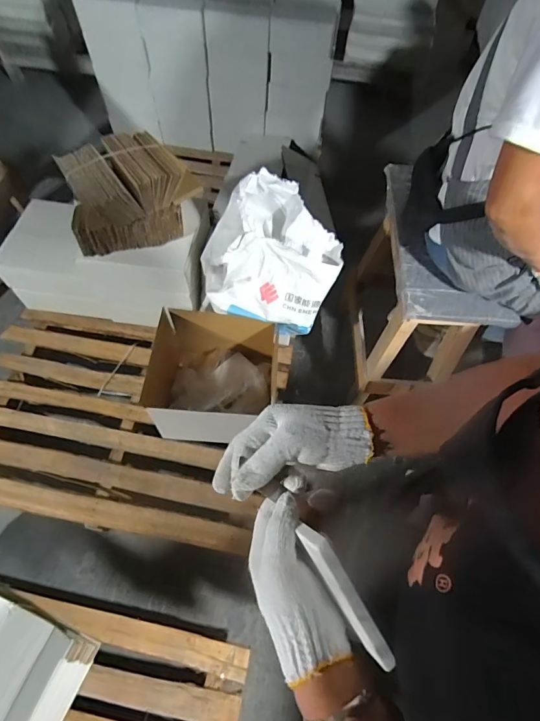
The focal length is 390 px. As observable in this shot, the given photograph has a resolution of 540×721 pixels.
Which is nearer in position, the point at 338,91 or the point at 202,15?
the point at 202,15

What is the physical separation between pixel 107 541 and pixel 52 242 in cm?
97.5

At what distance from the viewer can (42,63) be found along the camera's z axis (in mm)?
2140

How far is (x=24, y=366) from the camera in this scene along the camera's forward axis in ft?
4.306

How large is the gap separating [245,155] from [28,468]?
62.40 inches

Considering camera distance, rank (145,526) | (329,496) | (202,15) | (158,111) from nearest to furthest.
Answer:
1. (329,496)
2. (145,526)
3. (202,15)
4. (158,111)

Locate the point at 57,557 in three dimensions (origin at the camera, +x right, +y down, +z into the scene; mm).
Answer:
(-632, 584, 1167)

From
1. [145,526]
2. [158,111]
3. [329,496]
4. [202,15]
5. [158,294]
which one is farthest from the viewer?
[158,111]

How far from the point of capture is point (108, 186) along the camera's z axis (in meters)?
1.016

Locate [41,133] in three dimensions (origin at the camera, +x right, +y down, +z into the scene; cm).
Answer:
(-118.8, -117.8, 204.4)

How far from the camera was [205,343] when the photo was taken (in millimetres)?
1311

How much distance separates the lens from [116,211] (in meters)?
1.028

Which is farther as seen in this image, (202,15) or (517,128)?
(202,15)

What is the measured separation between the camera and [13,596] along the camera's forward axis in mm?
958

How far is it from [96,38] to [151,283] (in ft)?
3.760

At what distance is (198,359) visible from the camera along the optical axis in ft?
4.568

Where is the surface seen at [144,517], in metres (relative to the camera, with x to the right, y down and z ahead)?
(-0.358, 0.444, 1.115)

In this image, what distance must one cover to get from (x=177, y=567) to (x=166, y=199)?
104.3 centimetres

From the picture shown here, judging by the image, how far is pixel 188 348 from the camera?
1337mm

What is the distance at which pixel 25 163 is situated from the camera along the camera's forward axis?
7.086ft

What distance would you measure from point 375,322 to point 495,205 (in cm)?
110.1

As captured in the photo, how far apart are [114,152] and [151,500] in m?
0.965

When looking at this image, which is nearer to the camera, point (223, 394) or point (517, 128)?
point (517, 128)
